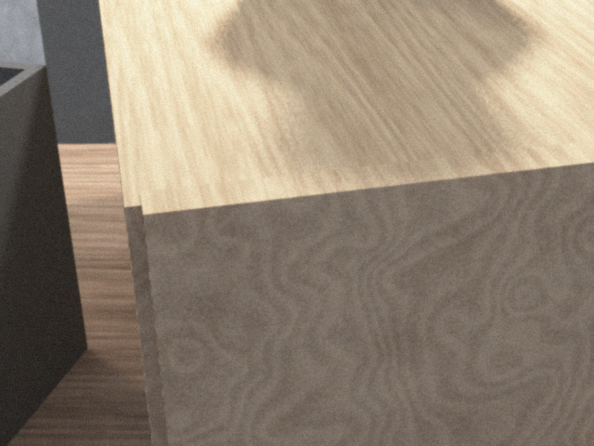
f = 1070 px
### Guess how far pixel column 70, row 194 is from the lens. (Unit: centimetres)
about 78.7 centimetres

### what's the real distance pixel column 350, row 443 to pixel column 567, row 199
(Unit: centimetres)
about 7.6 centimetres

### farther from camera: pixel column 40, row 252 or pixel column 567, row 199?
pixel column 40, row 252

### Pixel column 135, row 65 vs pixel column 257, row 323, which is nearer the lens?
pixel column 257, row 323

### What's the 3D distance pixel column 40, row 252 to pixel column 16, row 354? (Unit: centimetres)
about 5.3 centimetres

### Depth-wise, pixel column 16, row 354 or pixel column 350, row 443: which comes first?
pixel column 350, row 443

### How far is pixel column 70, row 194 to pixel column 257, row 323? (Unit: centimetres)
about 57.8 centimetres

